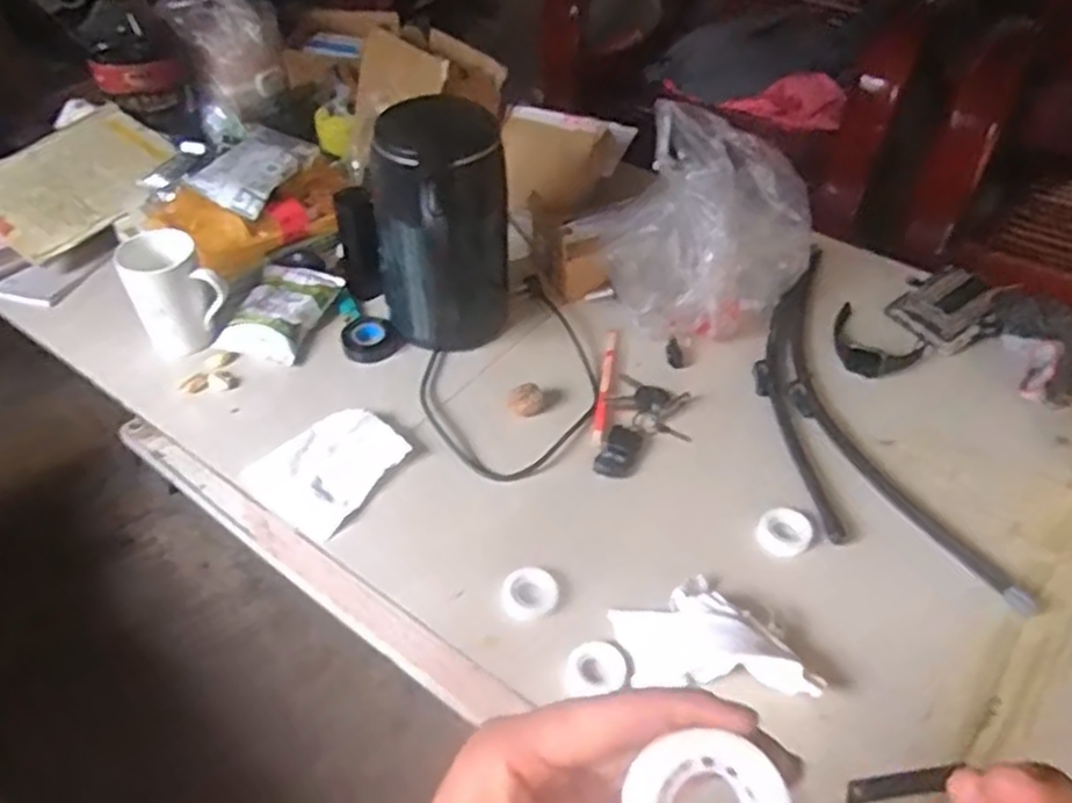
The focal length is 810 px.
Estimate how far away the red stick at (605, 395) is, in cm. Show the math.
Edges: (613, 330), (597, 445)
Physical size ≈ 13.0 cm
Size in pixels = sqrt((613 - 597)^2 + (445 - 330)^2) = 116 px
Distance = focal length * physical size / size in pixels = 810 * 13.0 / 116 = 90.8 cm
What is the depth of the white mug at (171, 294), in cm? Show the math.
Edges: (144, 230), (203, 349)
Physical size ≈ 15.2 cm
Size in pixels = sqrt((203 - 144)^2 + (349 - 230)^2) = 133 px
Distance = focal length * physical size / size in pixels = 810 * 15.2 / 133 = 92.6 cm
